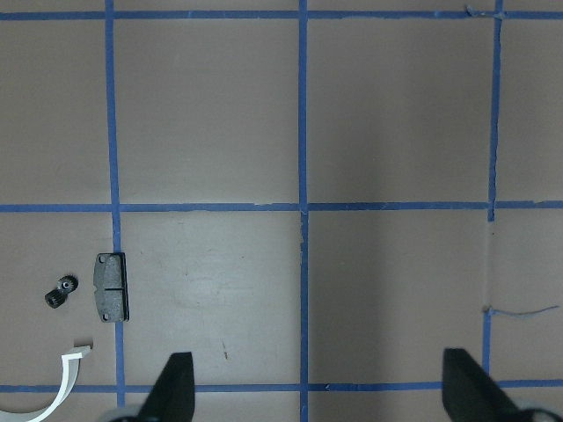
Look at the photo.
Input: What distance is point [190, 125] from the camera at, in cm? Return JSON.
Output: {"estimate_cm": 51.5}
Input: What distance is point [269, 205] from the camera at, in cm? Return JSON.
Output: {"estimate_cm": 52.3}
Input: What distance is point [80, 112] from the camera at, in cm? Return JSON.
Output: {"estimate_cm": 51.2}
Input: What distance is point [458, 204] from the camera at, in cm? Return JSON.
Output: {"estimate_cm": 52.4}
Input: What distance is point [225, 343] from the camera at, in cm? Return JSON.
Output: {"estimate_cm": 53.4}
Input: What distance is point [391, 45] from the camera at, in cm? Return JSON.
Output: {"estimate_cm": 51.1}
